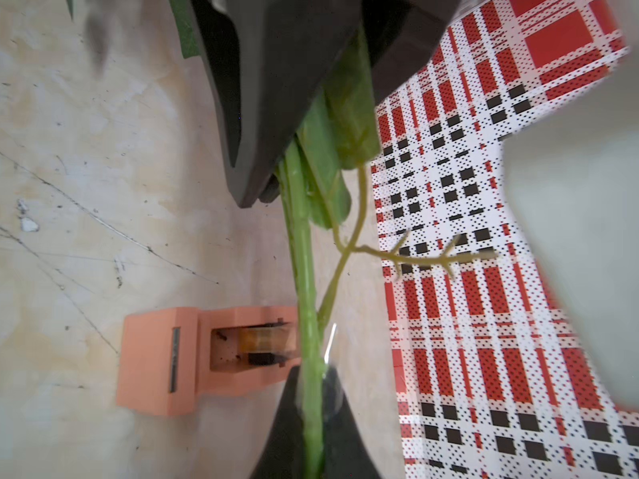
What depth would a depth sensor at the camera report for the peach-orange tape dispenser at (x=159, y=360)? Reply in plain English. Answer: Roughly 12.6cm from the viewpoint.
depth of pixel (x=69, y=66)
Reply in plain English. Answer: Around 15.8cm.
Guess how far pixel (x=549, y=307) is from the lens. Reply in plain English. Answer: Estimated at 39.6cm.
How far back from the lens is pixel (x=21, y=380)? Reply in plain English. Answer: I'd say 11.9cm.
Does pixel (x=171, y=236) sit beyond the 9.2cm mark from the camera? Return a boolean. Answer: true
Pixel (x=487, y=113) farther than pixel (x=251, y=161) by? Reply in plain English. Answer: Close to 40.8cm.
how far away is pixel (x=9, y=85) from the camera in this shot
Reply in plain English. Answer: Maybe 13.4cm.
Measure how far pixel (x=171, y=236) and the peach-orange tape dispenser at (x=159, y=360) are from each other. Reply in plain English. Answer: It's about 9.1cm.
